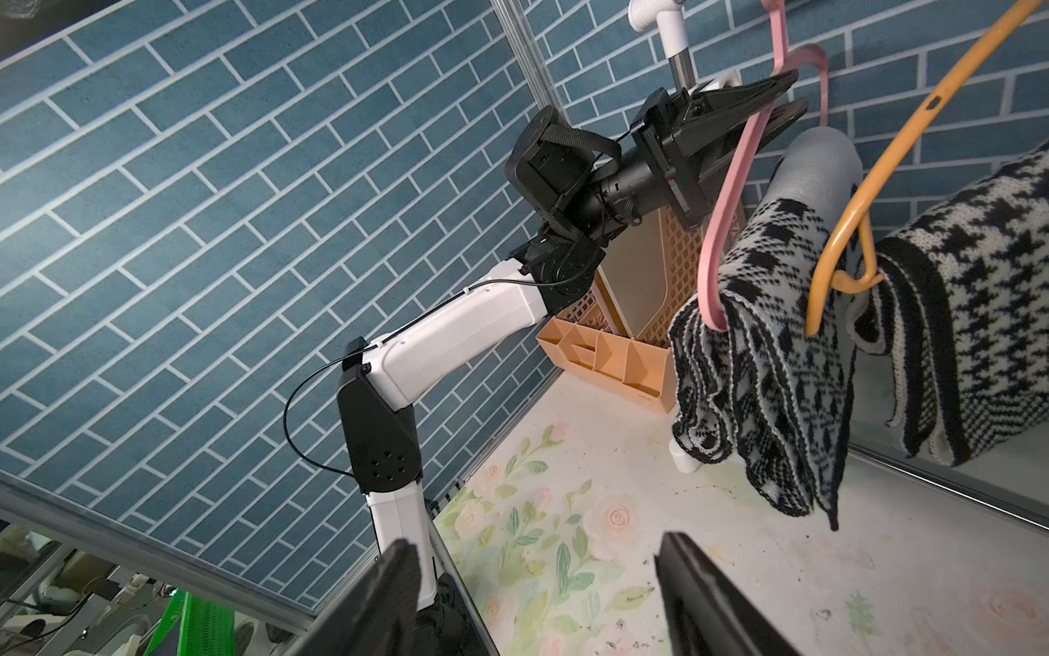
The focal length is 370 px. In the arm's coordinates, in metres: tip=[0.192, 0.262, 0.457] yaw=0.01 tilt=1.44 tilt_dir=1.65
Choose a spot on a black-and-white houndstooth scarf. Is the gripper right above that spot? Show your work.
Black-and-white houndstooth scarf: pixel (754, 363)
Going straight down, the gripper lands: below the picture
Gap right in the picture ≈ 0.096 m
Gap up in the picture ≈ 0.121 m
Picture right, in the arm's axes = (cos(yaw), sin(yaw)) = (cos(0.01), sin(0.01)) = (1.000, 0.010)
Picture up, in the arm's axes = (-sin(yaw), cos(yaw)) = (-0.010, 1.000)
Move = gap right × picture right + gap up × picture up = 0.096 × (1.000, 0.010) + 0.121 × (-0.010, 1.000) = (0.095, 0.122) m
New position = tip + move = (0.192, 0.262) + (0.095, 0.122) = (0.287, 0.384) m
Length of the move = √(0.095² + 0.122²) = 0.155 m
Lined up (within 0.02 m)? 0.155 ≥ 0.02, so no
